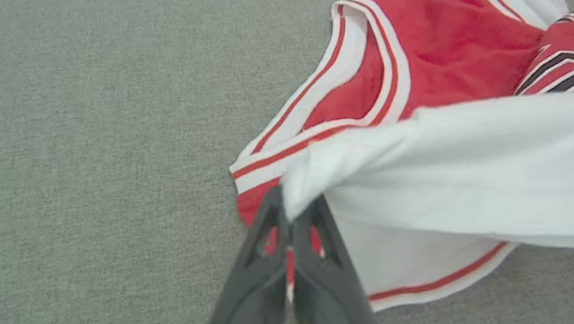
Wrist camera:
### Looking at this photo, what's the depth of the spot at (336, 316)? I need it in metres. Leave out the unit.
0.070

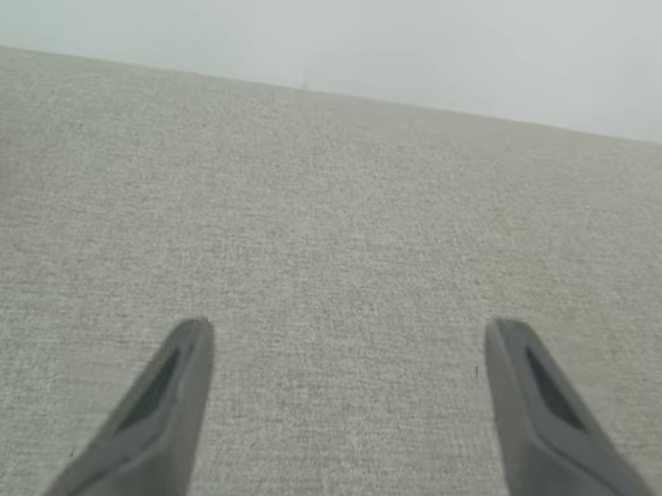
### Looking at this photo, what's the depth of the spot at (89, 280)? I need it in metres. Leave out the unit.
0.234

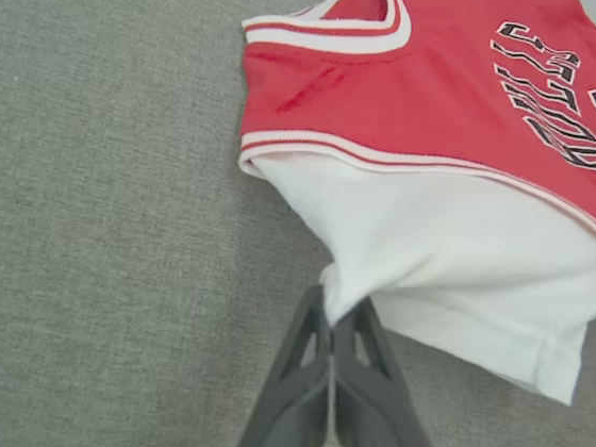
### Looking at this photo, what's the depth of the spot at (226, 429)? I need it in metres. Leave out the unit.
0.140

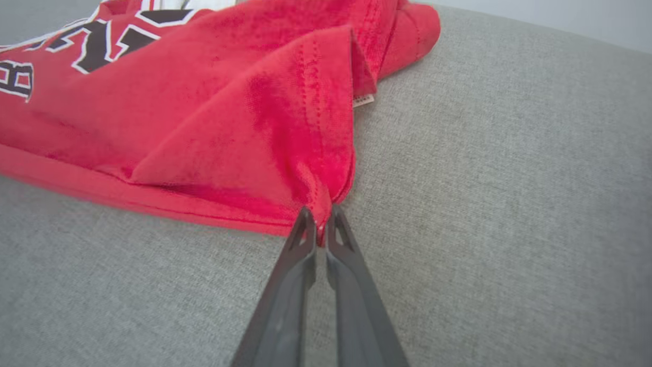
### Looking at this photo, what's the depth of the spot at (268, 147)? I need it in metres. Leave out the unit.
0.112

